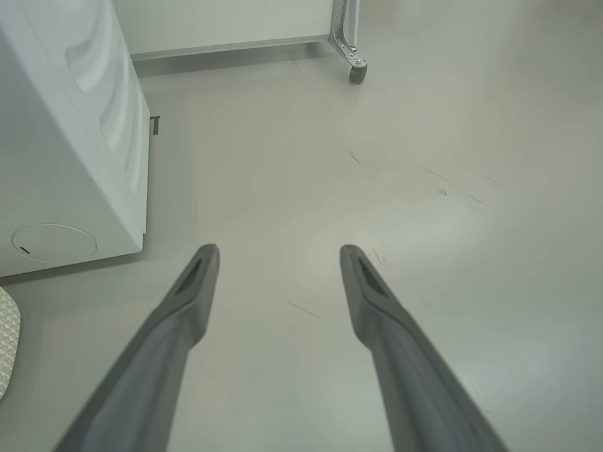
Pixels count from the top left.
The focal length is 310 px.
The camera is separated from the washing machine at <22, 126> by 30 centimetres.
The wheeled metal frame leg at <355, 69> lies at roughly 98 centimetres from the camera.
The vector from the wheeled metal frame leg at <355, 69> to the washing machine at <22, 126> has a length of 89 centimetres.
